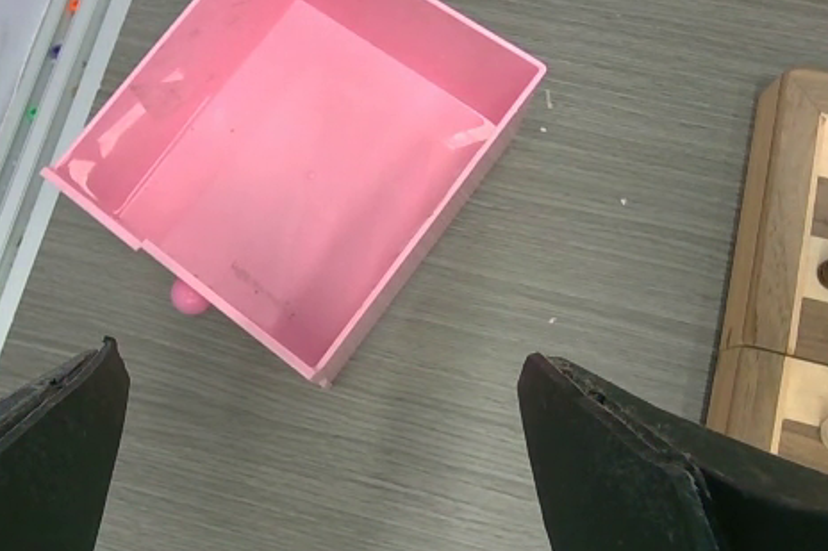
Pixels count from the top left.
[request] Is the gripper going to be short of the pink tray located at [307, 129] even after moving 0.13 metres in the direction it points?
[reply] Yes
[request] Give the along-axis distance from the fingertip plane to the board located at [807, 357]. Answer in m. Reply in plain English.
[reply] About 0.088 metres, forward only.
[request] sideways offset the pink tray vs gripper
Answer in m. Reply in plain English.
[reply] Just about 0.013 metres left.
[request] From the jaws, how far left or right is the board located at [807, 357]? Answer in m. Reply in plain English.
[reply] It's 0.210 metres right.
